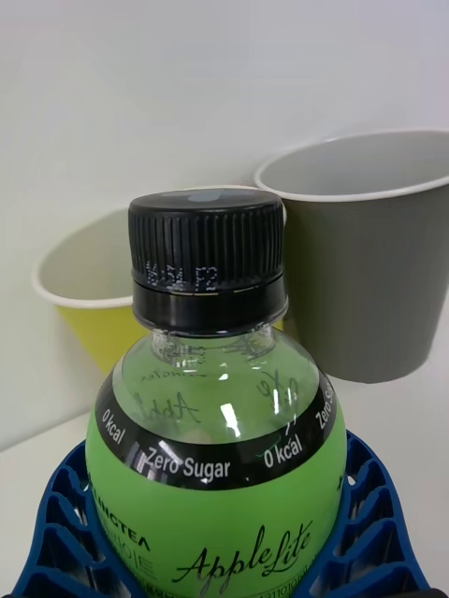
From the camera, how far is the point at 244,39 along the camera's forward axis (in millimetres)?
362

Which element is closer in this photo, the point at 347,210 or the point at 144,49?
the point at 347,210

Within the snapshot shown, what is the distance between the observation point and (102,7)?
0.310 metres

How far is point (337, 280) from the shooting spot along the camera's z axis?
340mm

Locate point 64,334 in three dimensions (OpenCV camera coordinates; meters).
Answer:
(-0.182, 0.039, 0.420)

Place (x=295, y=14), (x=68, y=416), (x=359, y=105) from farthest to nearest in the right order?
(x=68, y=416) > (x=359, y=105) > (x=295, y=14)

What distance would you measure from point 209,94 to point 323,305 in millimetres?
243

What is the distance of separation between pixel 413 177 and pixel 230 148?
0.678 feet

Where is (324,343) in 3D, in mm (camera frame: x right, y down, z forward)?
(112, 47, 409)

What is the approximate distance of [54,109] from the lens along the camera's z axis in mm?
328

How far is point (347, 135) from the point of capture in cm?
45.1

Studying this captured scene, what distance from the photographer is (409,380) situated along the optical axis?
404mm

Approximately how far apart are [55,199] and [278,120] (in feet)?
0.834

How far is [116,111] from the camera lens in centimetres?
34.6

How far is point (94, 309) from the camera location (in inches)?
8.87

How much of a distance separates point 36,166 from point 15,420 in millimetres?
300

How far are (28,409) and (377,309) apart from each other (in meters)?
0.414

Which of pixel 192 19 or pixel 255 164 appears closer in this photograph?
pixel 192 19

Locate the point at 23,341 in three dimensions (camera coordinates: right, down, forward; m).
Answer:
(-0.221, 0.045, 0.406)

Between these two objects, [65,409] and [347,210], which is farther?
[65,409]

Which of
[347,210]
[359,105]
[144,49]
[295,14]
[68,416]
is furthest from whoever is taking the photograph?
[68,416]

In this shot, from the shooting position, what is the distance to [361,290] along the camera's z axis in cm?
33.8

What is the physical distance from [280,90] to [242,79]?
0.046 m
